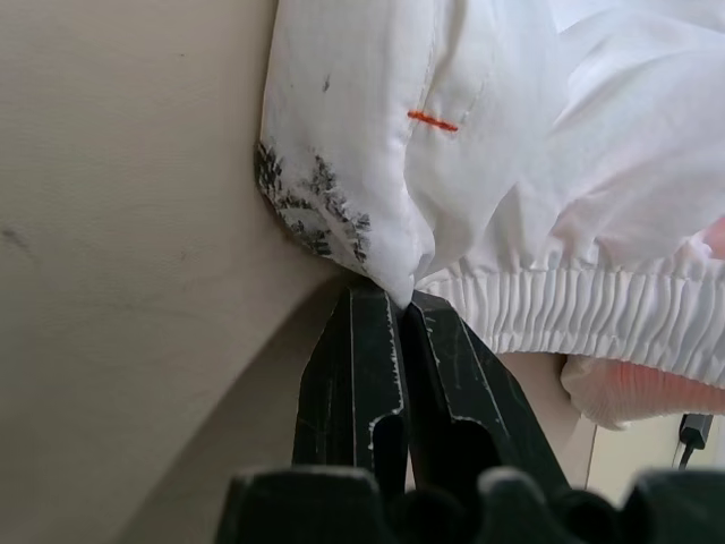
- Depth check: which is nearer the camera, point (96, 288) or point (658, 136)?
= point (96, 288)
- In this picture, how far from the camera is point (648, 321) (millimeters)? Digits only.
= 108
- Range to point (408, 308) (millimeters)? Digits only.
= 78
- is the camera less than 40 mm away from point (90, 142)
Write 1 for yes and 0 for no.
= 0
